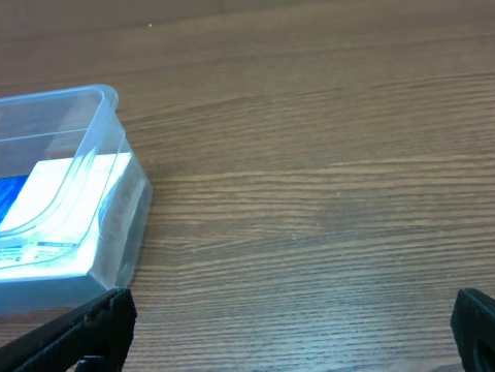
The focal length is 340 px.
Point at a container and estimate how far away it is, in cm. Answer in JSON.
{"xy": [40, 177], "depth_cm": 26.5}
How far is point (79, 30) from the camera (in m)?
0.582
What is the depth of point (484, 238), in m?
0.236
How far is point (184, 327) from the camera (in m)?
0.219
